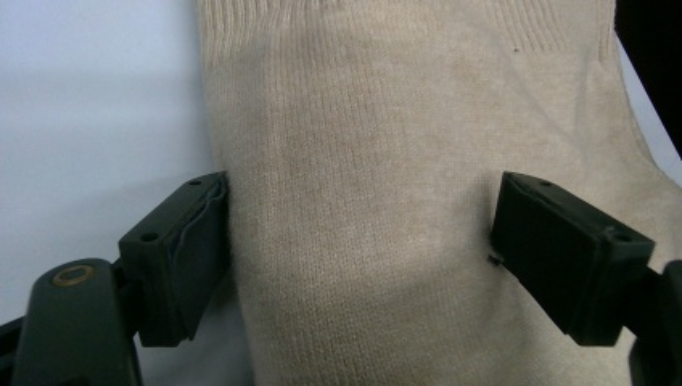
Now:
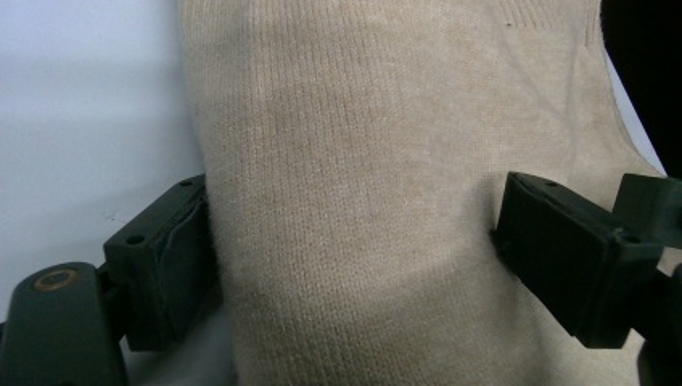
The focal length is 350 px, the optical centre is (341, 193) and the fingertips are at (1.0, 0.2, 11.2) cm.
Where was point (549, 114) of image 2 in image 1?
[558, 138]
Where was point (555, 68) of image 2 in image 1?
[564, 90]
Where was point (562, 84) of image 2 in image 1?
[570, 105]
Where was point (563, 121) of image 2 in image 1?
[573, 143]
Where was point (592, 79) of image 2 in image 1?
[607, 94]
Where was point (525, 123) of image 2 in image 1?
[533, 148]
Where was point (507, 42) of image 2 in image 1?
[514, 69]
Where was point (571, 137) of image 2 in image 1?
[583, 156]
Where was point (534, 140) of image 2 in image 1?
[542, 164]
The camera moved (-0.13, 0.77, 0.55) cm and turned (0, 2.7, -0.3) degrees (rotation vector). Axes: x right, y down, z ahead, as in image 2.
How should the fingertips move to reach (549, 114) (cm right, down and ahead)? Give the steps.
In image 1: (558, 138)
Lens distortion: small
With the camera's turn undone = (558, 138) rotated by (0, -2.7, 0.3) degrees = (536, 141)
Parallax in y = 141 − 114 = 27 px
Pixels from centre = 141 − 193 = -52 px
Depth = (focal length × move down − pixels from centre × move ahead) ÷ parallax = (350 × 0.77 − (-52) × 0.55) ÷ 27 = (269.5 − (-28.6)) ÷ 27 = 298.1 ÷ 27 = 11.0 cm
Right of the camera = (x − centre x) × depth ÷ focal length = (549 − 341) × 11.0 ÷ 350 = 6.5 cm
Down from the camera = (y − centre y) × depth ÷ focal length = (114 − 193) × 11.0 ÷ 350 = -2.5 cm
From the fingertips = (right, down, depth) − fingertips = (6.5, -2.5, 11.0) − (1.0, 0.2, 11.2) = (5.5, -2.7, -0.2) cm
Between the fingers? no
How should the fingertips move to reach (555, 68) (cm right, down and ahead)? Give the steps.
In image 1: (564, 90)
Lens distortion: small
With the camera's turn undone = (564, 90) rotated by (0, -2.7, 0.3) degrees = (542, 94)
Parallax in y = 94 − 68 = 26 px
Pixels from centre = 94 − 193 = -99 px
Depth = (focal length × move down − pixels from centre × move ahead) ÷ parallax = (350 × 0.77 − (-99) × 0.55) ÷ 26 = (269.5 − (-54.45)) ÷ 26 = 323.95 ÷ 26 = 12.5 cm
Right of the camera = (x − centre x) × depth ÷ focal length = (555 − 341) × 12.5 ÷ 350 = 7.6 cm
Down from the camera = (y − centre y) × depth ÷ focal length = (68 − 193) × 12.5 ÷ 350 = -4.5 cm
From the fingertips = (right, down, depth) − fingertips = (7.6, -4.5, 12.5) − (1.0, 0.2, 11.2) = (6.6, -4.7, 1.3) cm
Between the fingers? no
